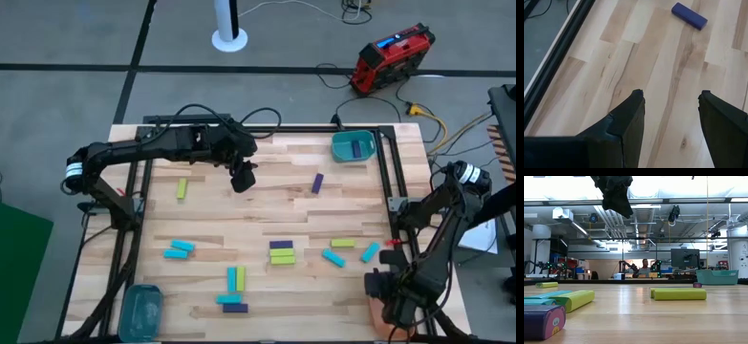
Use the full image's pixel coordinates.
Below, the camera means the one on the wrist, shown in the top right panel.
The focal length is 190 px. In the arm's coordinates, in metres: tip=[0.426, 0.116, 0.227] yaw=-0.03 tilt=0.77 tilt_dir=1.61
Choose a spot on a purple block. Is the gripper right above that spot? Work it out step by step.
Purple block: pixel (689, 15)
Where the gripper would land: (671, 131)
Offset right in the image ≈ 0.043 m
Offset up in the image ≈ 0.223 m
Image right, in the arm's axes = (cos(yaw), sin(yaw)) = (cos(-0.03), sin(-0.03)) = (1.000, -0.030)
Image up, in the arm's axes = (-sin(yaw), cos(yaw)) = (0.030, 1.000)
Move = offset right · image right + offset up · image up = 0.043 · (1.000, -0.030) + 0.223 · (0.030, 1.000) = (0.050, 0.222) m
New position = tip + move = (0.426, 0.116) + (0.050, 0.222) = (0.476, 0.338) m
Length of the move = √(0.050² + 0.222²) = 0.228 m
Lined up (within 0.02 m)? 0.228 ≥ 0.02, so no
